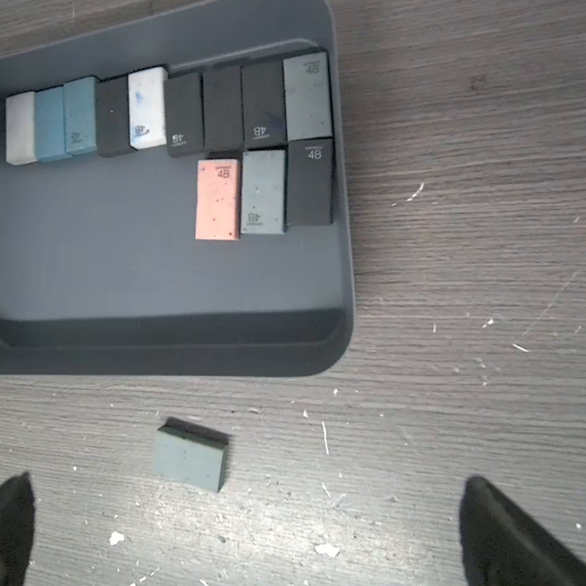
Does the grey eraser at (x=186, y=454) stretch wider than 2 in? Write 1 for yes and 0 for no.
0

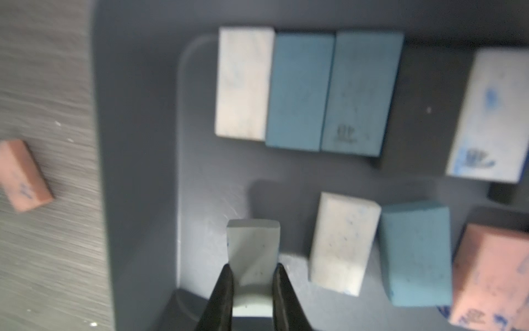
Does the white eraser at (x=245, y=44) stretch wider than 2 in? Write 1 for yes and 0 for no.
0

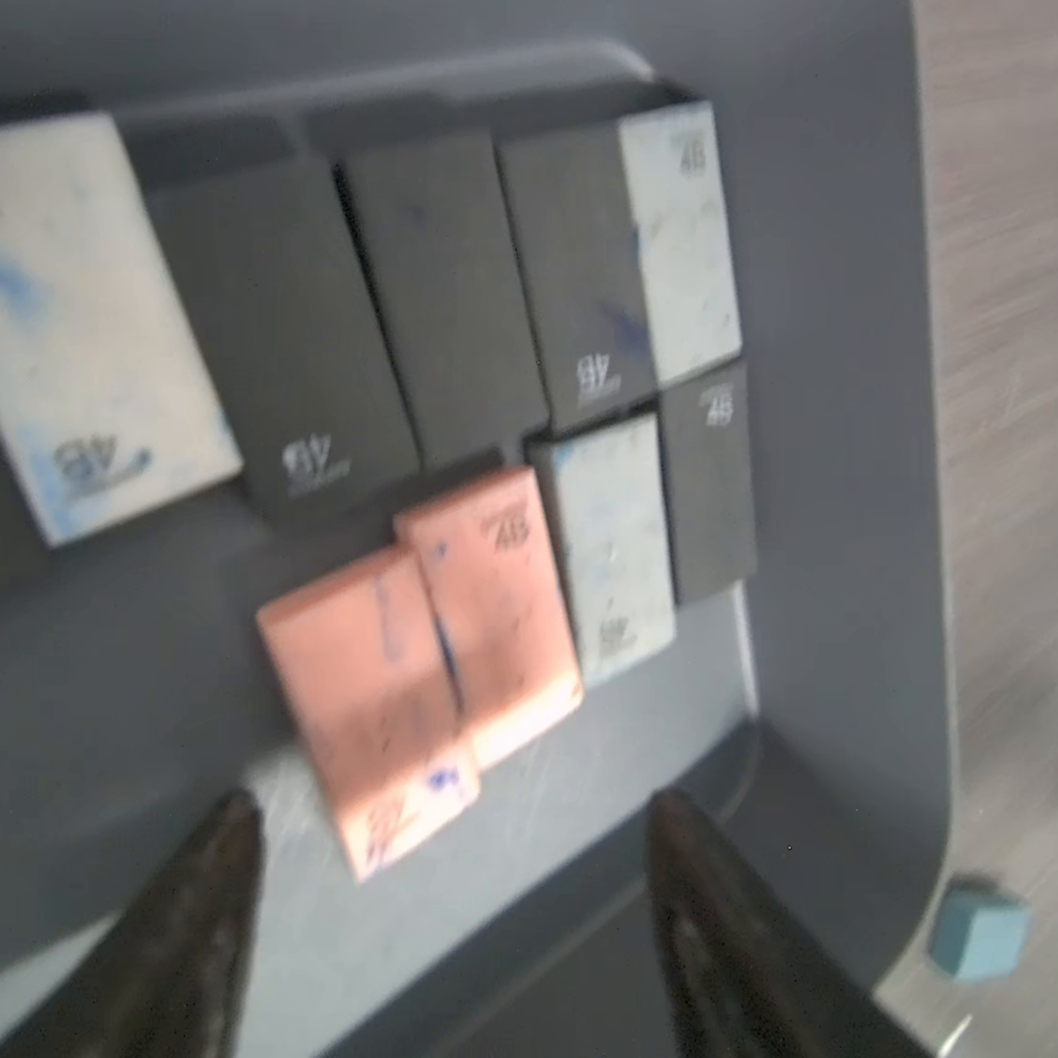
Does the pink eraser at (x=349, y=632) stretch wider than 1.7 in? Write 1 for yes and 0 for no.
0

